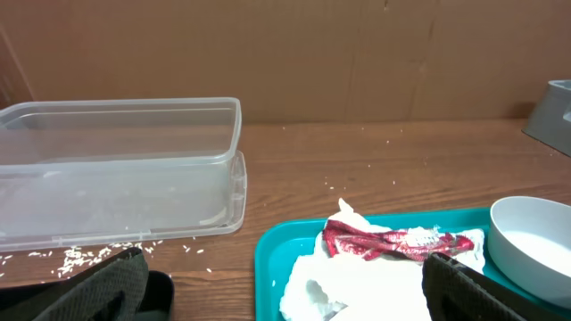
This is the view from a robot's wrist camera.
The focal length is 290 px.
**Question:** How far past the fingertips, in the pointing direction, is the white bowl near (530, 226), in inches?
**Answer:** About 7.5 inches.

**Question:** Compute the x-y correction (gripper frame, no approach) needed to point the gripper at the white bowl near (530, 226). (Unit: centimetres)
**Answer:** Right: 27.8 centimetres / down: 13.9 centimetres.

